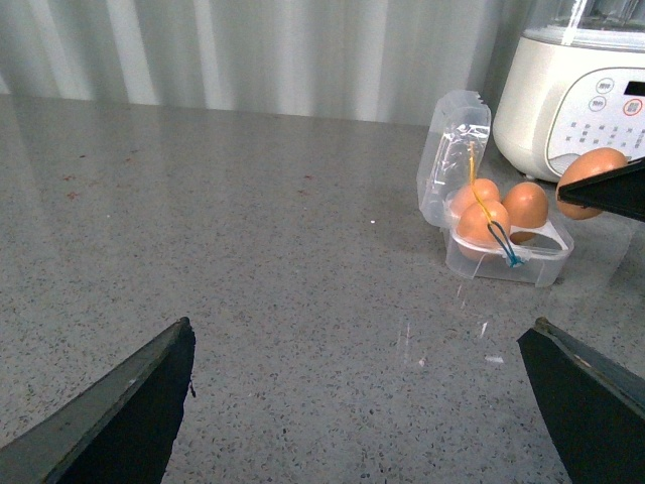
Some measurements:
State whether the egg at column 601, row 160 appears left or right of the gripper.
Right!
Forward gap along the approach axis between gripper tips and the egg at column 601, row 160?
About 17.9 cm.
